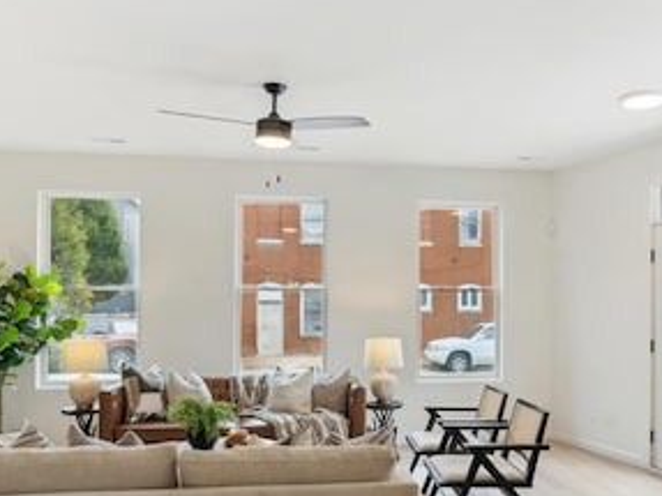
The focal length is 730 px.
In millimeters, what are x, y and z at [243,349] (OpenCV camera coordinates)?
(-833, 1021, 7349)

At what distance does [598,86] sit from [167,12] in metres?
2.61

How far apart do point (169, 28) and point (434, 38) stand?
1345mm

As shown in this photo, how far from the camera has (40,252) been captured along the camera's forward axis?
23.9ft

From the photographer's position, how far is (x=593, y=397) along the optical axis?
6.71 meters

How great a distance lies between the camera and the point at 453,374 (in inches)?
294

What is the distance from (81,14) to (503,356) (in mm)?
5249

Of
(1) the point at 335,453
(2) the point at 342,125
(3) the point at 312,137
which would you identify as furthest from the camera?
(3) the point at 312,137

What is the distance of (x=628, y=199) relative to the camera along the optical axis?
6318mm

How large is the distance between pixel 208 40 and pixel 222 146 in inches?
110

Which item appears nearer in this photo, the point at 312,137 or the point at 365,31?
the point at 365,31

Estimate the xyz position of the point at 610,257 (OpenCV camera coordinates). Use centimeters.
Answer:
(262, 9, 653)

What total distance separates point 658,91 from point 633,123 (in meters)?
0.91

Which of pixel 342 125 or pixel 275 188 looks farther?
pixel 275 188

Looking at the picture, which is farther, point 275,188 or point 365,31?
point 275,188

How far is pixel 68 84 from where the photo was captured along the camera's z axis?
4.98m

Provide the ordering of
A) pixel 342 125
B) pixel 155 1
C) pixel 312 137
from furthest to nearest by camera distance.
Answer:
pixel 312 137 → pixel 342 125 → pixel 155 1

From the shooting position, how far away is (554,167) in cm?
734

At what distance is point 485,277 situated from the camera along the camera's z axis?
24.8 ft

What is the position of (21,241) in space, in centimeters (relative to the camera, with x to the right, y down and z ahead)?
(-282, -4, 722)

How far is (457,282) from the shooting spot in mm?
7547

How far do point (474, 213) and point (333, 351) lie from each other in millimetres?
2081

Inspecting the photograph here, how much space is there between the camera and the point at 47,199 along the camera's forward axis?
7349 mm
